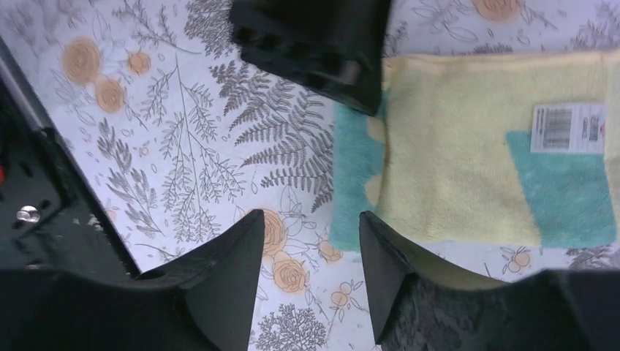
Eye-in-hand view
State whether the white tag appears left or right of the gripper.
The white tag is positioned to the gripper's right.

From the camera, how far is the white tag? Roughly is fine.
The distance between the lens and the white tag is 0.21 m.

